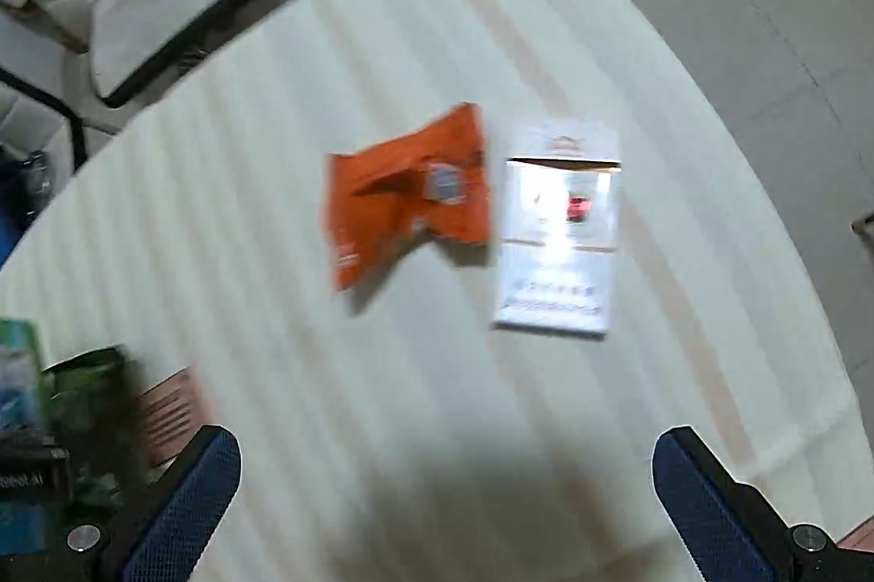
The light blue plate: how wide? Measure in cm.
This image doesn't seem to have a light blue plate in it.

At which pixel can you see a white box, and how far away, in cm?
(559, 232), 24.1 centimetres

Locate an orange packet with one point.
(405, 200)

